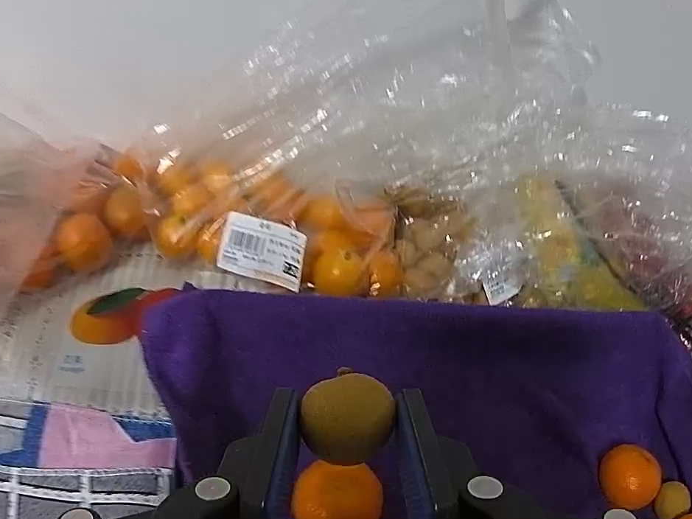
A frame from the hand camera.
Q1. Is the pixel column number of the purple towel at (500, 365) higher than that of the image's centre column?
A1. yes

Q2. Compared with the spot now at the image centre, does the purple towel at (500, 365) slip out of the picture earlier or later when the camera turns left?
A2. earlier

